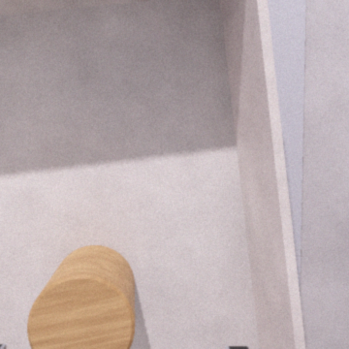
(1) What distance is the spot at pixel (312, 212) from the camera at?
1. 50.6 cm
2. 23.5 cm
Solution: 2
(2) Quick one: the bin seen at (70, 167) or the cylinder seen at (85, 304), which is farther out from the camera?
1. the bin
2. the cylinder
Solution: 1
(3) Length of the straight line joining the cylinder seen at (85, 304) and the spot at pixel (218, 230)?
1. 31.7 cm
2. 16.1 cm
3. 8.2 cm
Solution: 3
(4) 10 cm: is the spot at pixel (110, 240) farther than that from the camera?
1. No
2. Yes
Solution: 2
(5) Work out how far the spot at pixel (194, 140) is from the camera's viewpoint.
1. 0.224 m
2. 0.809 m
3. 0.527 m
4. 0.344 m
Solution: 1
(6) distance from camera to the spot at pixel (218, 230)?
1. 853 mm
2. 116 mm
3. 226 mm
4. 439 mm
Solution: 3
